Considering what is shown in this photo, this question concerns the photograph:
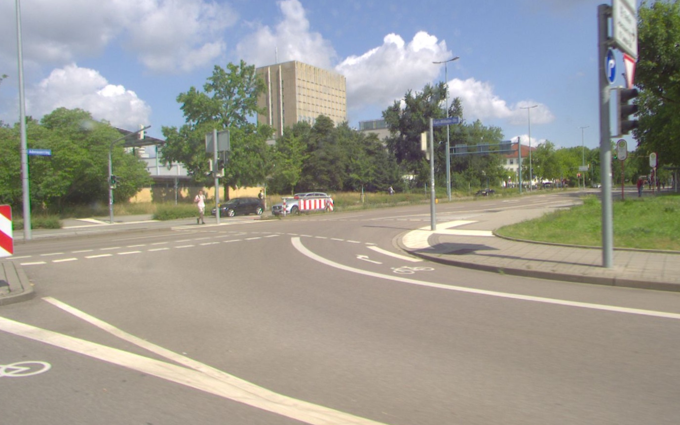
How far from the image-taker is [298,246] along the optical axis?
13.4 metres

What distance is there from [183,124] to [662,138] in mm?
52101

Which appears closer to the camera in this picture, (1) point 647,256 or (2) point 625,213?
(1) point 647,256

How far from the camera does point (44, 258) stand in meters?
11.9

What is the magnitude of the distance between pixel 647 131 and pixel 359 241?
5649cm

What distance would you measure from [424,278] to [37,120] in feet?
129

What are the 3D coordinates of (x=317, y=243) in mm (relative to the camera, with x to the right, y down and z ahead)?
(-605, 824, 13855)

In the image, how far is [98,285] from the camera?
8705 mm

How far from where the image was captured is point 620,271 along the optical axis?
8129mm

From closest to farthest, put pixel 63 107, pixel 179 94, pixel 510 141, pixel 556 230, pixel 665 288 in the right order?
pixel 665 288, pixel 556 230, pixel 63 107, pixel 179 94, pixel 510 141

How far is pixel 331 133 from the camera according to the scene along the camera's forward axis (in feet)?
245

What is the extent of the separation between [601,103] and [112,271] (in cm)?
988

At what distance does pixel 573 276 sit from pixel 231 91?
51.4 m

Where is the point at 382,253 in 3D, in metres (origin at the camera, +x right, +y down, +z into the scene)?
(1.07, 0.98, 11.95)

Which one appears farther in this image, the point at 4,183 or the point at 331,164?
the point at 331,164

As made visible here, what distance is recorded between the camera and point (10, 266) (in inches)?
397

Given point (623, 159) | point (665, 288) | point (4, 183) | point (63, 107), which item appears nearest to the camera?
point (665, 288)

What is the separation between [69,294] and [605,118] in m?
9.32

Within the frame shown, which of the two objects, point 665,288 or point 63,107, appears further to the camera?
point 63,107

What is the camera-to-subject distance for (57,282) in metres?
9.12

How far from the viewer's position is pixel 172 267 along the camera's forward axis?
10468mm

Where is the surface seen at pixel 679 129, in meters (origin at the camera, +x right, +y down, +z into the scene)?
(34.55, -8.13, 45.99)

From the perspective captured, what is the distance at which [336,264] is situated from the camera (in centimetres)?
1044
